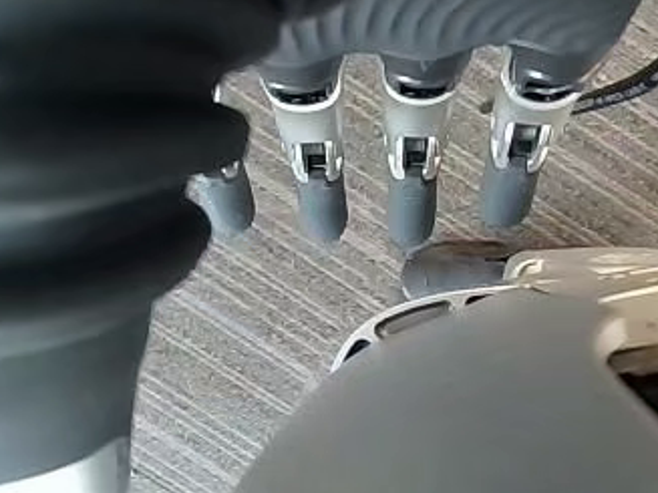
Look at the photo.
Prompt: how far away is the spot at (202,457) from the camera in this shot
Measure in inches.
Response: I'd estimate 26.4 inches.

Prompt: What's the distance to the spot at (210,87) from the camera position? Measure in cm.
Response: 6.9 centimeters, roughly.

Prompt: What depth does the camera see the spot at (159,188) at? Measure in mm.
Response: Maybe 64 millimeters.

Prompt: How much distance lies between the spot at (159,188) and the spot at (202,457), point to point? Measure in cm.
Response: Approximately 66.2 centimeters.

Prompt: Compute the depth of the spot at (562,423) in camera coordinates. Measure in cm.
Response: Around 9.3 centimeters.

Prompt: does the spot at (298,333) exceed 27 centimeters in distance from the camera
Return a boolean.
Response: True

